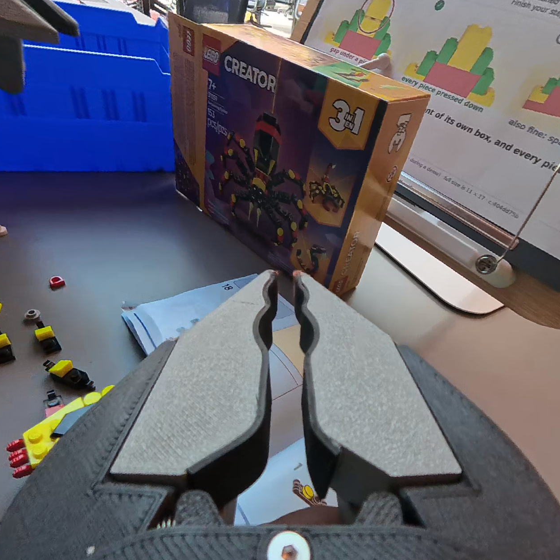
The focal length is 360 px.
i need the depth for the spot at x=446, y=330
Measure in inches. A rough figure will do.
Roughly 11 inches from the viewpoint.
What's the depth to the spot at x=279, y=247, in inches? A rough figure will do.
The spot at x=279, y=247 sits about 11 inches away.
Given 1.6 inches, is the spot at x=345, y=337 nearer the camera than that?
No.
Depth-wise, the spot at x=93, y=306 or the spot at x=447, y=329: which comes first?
The spot at x=93, y=306 is nearer the lens.
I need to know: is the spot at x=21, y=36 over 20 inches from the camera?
No.
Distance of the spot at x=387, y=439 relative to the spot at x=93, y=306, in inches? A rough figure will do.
About 9 inches apart.
